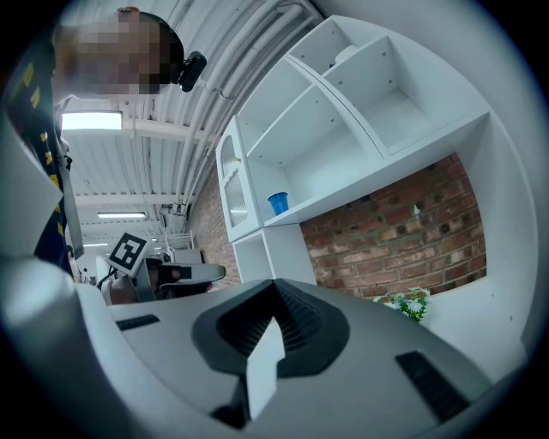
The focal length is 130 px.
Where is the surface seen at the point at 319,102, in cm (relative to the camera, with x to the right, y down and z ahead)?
(15.0, -38.1, 34.2)

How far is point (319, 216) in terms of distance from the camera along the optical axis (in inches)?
24.98

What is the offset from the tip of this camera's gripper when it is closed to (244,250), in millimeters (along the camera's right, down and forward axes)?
(-155, 137, 566)

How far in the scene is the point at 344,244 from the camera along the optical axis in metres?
0.548

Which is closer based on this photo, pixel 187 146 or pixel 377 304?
pixel 377 304

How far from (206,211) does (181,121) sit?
4.527ft

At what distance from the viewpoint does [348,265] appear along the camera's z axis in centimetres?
53.1

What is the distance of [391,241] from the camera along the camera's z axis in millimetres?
406

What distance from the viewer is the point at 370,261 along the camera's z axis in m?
0.465

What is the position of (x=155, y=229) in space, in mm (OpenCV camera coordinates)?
(-3874, 454, 3326)

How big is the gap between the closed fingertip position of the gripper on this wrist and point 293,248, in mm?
443

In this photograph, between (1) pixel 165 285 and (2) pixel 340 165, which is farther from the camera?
(2) pixel 340 165

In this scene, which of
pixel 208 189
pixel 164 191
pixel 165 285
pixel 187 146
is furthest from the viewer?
pixel 164 191

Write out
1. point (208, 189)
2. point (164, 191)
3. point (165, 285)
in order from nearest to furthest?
point (165, 285) → point (208, 189) → point (164, 191)

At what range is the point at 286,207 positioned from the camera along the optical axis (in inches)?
17.80

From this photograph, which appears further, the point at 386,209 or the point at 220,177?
the point at 220,177

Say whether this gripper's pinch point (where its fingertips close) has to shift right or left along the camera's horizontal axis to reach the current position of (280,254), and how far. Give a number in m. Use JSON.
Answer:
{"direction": "right", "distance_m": 0.029}

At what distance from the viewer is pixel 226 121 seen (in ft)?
3.885

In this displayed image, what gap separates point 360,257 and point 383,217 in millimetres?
197

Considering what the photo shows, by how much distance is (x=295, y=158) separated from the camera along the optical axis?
636 millimetres

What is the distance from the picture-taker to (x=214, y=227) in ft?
5.736

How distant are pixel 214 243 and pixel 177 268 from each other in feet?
5.847

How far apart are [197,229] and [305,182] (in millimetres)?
2664

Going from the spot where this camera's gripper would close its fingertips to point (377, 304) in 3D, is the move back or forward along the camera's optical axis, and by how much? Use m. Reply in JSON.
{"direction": "back", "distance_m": 0.054}

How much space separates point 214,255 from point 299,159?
70.24 inches

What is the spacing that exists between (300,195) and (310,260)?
0.356m

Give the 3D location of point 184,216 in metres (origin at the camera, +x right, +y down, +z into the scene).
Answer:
(-2.467, 0.029, 3.101)
